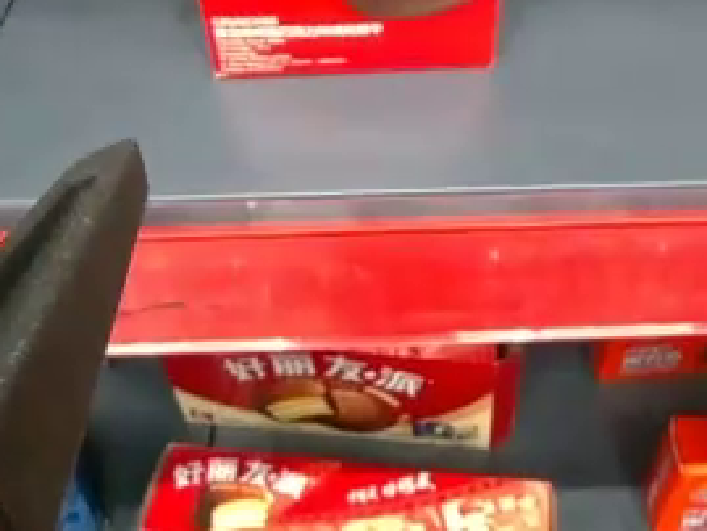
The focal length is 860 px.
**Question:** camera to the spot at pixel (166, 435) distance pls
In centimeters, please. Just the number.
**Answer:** 62.9

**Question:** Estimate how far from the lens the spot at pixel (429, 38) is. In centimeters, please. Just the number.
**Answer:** 26.4

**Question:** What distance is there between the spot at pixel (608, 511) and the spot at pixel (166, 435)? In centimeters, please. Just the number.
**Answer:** 31.1

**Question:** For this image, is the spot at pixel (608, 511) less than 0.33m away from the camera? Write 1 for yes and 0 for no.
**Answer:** 0

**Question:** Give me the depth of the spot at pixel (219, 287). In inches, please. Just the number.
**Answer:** 9.7

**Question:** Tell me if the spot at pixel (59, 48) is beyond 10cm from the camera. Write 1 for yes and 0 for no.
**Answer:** 1

